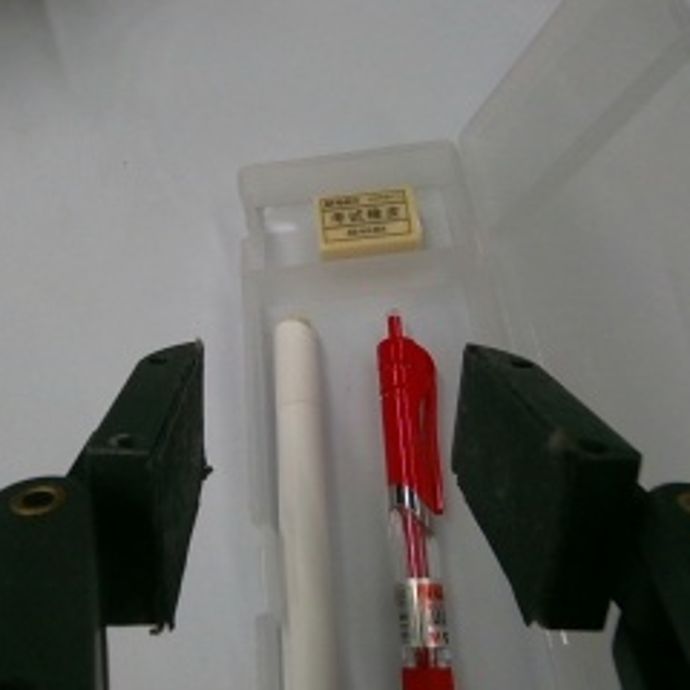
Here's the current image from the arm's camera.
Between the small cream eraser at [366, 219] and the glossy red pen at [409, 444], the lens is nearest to the glossy red pen.
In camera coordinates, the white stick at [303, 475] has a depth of 6 inches.
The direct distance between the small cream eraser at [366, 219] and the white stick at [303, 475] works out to 3 inches.
